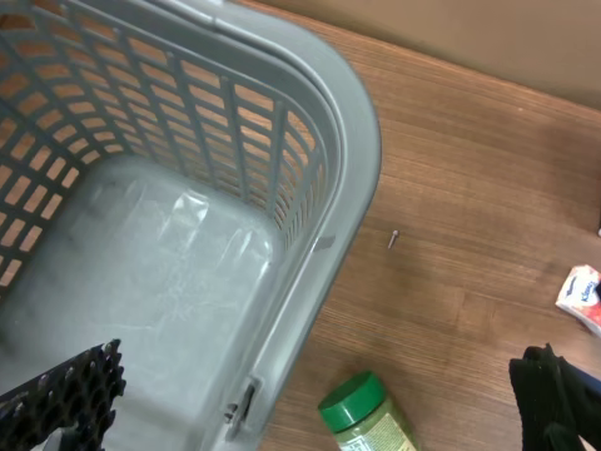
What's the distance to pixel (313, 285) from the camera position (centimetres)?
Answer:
16.9
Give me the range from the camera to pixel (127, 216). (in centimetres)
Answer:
43.3
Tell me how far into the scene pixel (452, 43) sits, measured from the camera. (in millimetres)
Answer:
491
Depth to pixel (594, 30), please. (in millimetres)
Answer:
412
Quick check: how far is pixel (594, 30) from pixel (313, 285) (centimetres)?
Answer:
45.3
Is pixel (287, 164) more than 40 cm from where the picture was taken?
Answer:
No.
